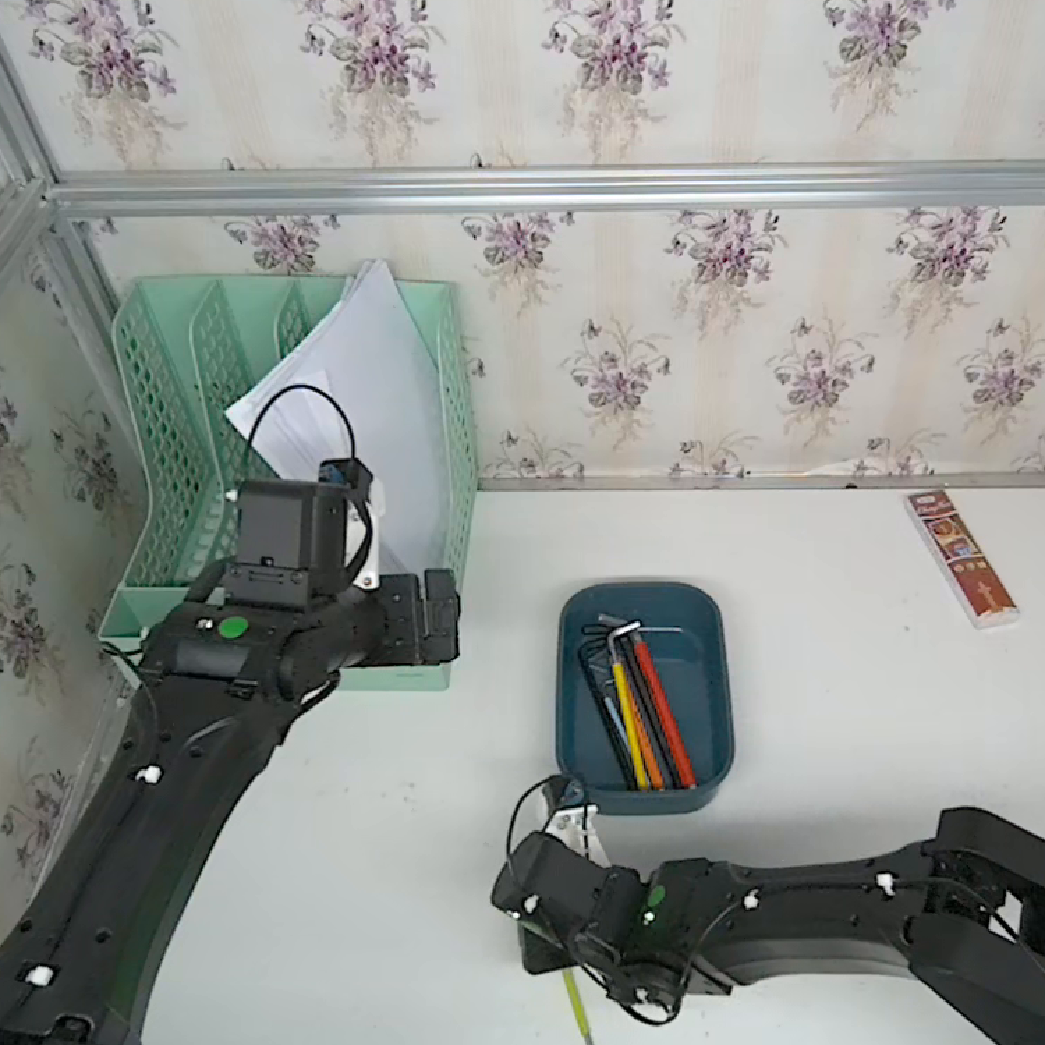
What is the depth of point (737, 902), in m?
0.617
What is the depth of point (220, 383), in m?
1.057
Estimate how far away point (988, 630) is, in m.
1.087
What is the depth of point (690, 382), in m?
1.180
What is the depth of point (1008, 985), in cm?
47.4
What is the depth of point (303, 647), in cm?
56.3
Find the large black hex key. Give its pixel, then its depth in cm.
(597, 661), 106.4 cm
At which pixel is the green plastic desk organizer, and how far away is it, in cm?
(190, 350), 99.9 cm
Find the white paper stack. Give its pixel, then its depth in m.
(362, 382), 0.949 m
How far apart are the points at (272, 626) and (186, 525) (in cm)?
68.8
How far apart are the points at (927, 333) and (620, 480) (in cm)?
39.9
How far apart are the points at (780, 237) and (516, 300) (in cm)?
28.6
